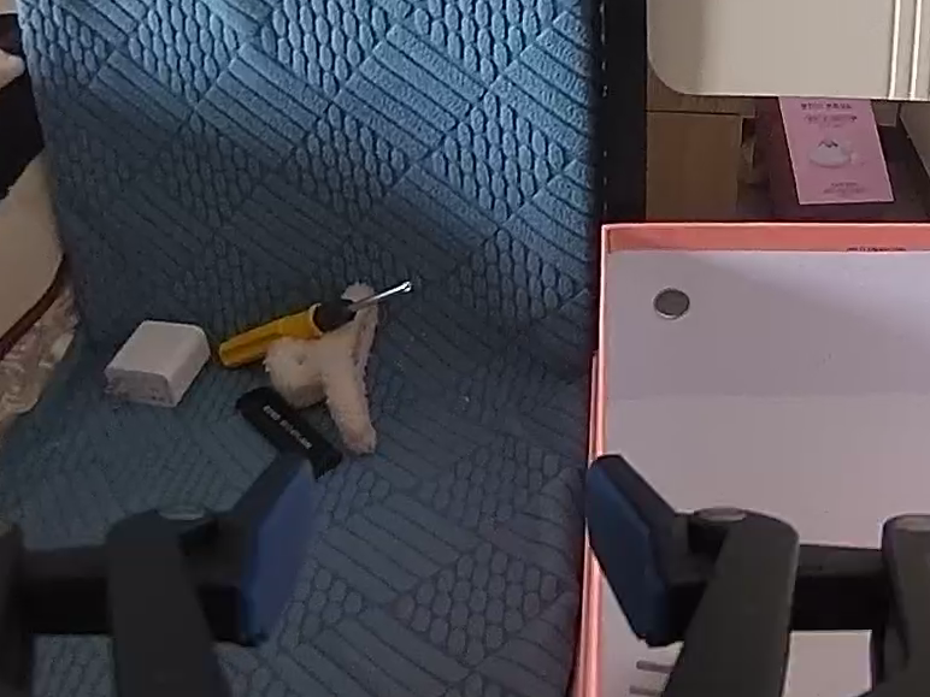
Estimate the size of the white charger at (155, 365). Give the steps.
Actual size ≈ 6.4 cm
Endpoints: (130, 402), (187, 322)
Apparent size = sqrt((187 - 130)^2 + (402 - 322)^2) = 98 px
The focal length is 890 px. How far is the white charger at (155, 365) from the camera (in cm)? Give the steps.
Depth = focal length * actual size / apparent size = 890 * 6.4 / 98 = 58.1 cm
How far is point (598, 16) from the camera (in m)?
0.43
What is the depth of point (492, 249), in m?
0.51
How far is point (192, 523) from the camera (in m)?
0.09
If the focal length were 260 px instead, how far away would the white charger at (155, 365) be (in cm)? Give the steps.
Depth = focal length * actual size / apparent size = 260 * 6.4 / 98 = 17.0 cm
